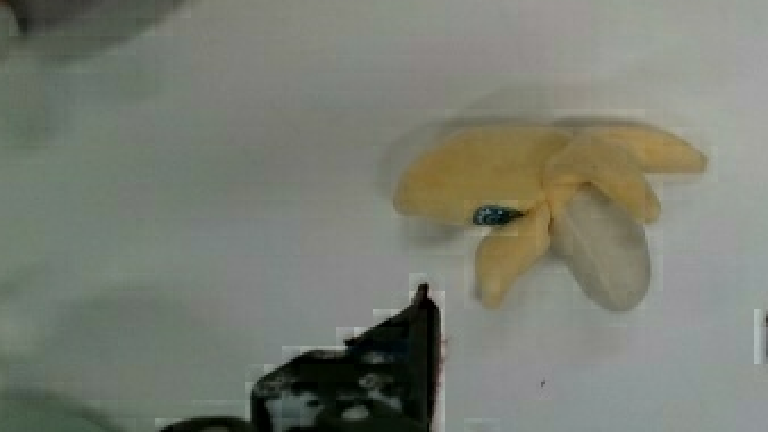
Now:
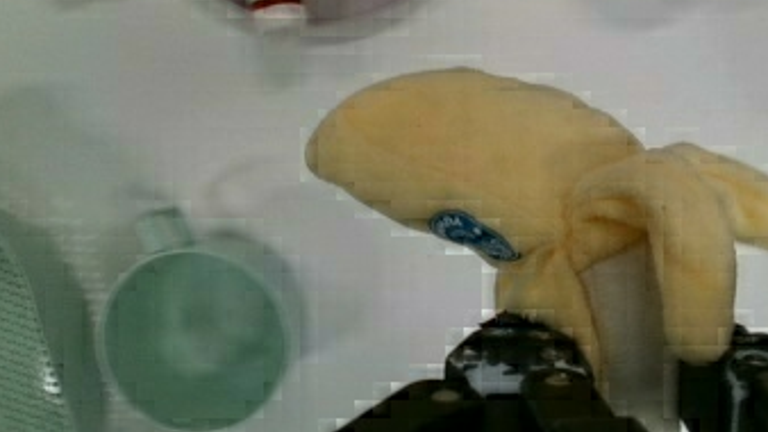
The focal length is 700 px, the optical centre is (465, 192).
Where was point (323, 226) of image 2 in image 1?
[329, 287]
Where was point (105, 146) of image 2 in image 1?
out of view
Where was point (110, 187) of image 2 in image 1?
out of view
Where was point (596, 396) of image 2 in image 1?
on the gripper
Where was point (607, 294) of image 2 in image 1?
moved
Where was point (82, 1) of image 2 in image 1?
out of view
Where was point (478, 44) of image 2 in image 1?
out of view
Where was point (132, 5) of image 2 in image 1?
out of view
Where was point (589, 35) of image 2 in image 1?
out of view
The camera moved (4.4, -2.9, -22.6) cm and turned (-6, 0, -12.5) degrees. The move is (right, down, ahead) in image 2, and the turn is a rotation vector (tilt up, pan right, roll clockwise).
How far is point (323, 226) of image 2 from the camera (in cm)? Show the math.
In image 1: (329, 287)
Lens distortion: small
With the camera's turn undone = (329, 287) rotated by (6, 0, 12.5) degrees = (321, 182)
Disparity in y = 182 - 226 = -44 px
Pixels from centre = 182 - 192 = -10 px
Depth = (focal length · move down - pixels from centre · move ahead) / disparity = (700 · (-2.9) - (-10) · (-22.6)) / (-44) = (-2030 - 226) / (-44) = -2256 / (-44) = 51.3 cm
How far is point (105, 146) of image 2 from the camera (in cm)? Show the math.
In image 1: out of view, so can't triangulate
Depth ≈ 52.6 cm
